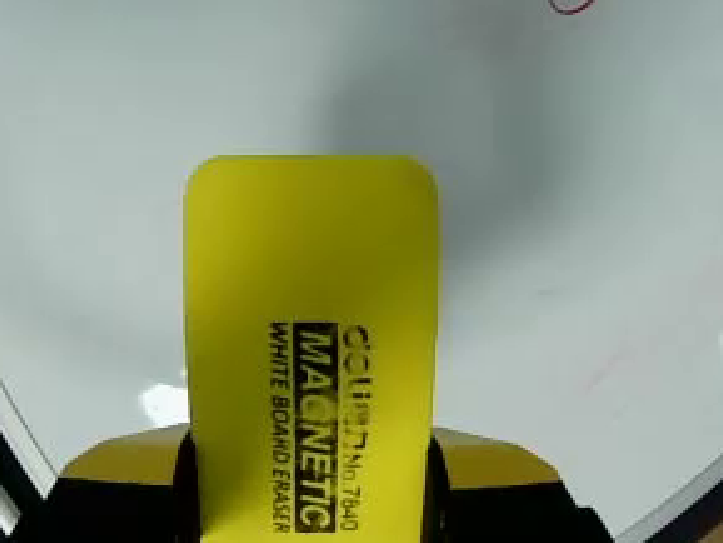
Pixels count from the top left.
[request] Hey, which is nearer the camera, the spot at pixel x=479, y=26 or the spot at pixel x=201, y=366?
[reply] The spot at pixel x=201, y=366
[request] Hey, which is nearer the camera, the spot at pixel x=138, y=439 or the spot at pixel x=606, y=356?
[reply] The spot at pixel x=138, y=439
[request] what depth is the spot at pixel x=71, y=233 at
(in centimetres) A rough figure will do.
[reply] About 21 centimetres
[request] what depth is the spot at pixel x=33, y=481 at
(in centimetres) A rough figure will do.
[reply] About 22 centimetres
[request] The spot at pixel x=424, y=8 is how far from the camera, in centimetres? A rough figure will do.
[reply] About 20 centimetres
